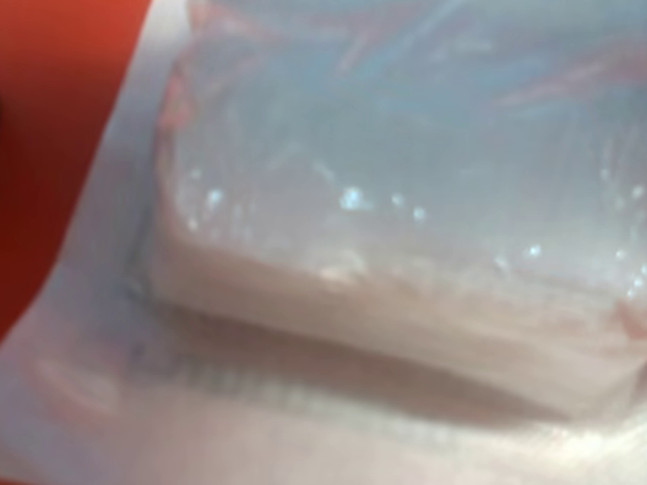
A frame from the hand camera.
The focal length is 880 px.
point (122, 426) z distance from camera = 94 mm
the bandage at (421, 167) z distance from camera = 83 mm
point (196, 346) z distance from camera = 97 mm
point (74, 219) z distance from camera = 103 mm
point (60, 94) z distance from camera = 110 mm
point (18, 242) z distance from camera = 102 mm
